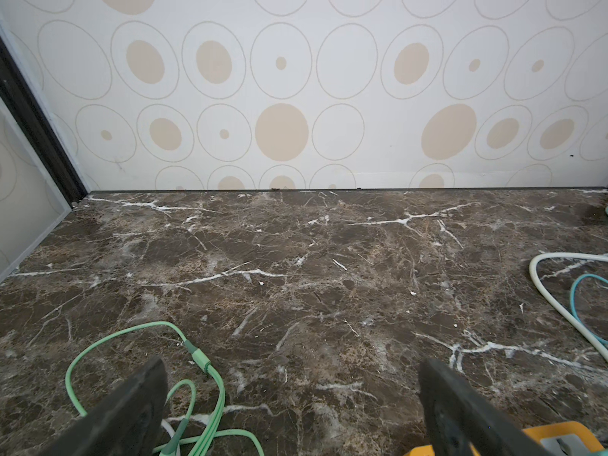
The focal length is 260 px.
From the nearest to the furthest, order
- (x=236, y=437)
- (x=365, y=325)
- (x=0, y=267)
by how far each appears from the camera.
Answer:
(x=236, y=437)
(x=365, y=325)
(x=0, y=267)

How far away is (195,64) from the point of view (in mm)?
417

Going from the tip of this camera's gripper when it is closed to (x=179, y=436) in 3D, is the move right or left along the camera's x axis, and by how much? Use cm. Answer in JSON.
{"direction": "left", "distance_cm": 9.4}

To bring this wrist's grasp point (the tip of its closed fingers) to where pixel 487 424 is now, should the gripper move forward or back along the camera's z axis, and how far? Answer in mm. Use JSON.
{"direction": "back", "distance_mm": 29}

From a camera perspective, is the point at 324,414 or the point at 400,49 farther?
the point at 400,49

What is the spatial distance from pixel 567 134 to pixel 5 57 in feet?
3.32

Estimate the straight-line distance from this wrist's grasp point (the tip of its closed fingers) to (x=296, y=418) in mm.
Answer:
187

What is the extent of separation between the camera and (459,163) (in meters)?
0.57

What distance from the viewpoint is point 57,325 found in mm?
291

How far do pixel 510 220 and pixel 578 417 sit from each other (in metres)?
0.31

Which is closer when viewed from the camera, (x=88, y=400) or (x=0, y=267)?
(x=88, y=400)

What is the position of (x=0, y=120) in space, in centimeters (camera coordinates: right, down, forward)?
(-49.8, -16.5, 39.2)

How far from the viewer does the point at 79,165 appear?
0.50 meters

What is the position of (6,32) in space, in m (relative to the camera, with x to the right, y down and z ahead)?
(-0.455, -0.279, 0.366)

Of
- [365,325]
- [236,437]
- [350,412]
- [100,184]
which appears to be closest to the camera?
[236,437]

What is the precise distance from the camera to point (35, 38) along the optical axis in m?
0.37

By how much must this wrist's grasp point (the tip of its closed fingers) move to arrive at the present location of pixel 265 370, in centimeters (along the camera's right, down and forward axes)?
(-3.7, 9.1, 17.5)

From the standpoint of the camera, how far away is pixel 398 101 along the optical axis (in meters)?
0.48

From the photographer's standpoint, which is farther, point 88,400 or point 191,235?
point 191,235

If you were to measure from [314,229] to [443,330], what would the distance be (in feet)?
0.74

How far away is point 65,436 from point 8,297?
41.9 centimetres

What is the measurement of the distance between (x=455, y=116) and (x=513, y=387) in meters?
0.43

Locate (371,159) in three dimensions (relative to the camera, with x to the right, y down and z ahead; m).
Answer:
(0.141, -0.136, 0.549)

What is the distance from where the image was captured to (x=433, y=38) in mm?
429

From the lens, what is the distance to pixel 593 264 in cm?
41.0

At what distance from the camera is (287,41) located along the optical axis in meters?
0.41

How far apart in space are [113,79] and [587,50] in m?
0.81
